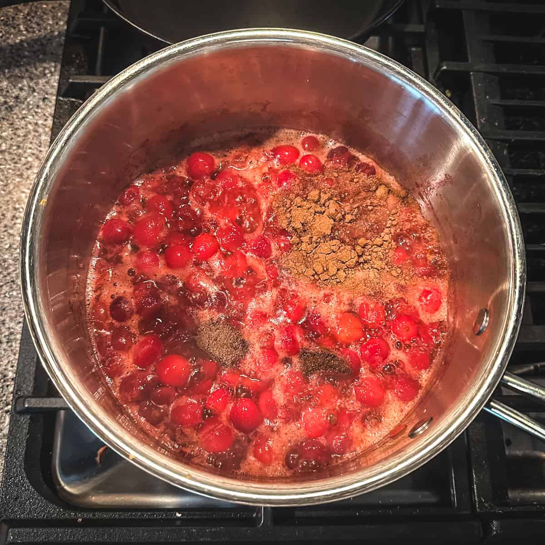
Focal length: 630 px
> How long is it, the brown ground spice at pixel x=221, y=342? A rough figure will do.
It's 3 cm long.
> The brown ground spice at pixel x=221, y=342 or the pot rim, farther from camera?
The brown ground spice.
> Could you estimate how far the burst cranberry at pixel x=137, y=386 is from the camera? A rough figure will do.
It's 32 cm away.
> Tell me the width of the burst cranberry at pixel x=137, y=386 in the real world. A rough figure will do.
Close to 2 cm.
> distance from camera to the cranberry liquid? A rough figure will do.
Somewhere near 33 cm.
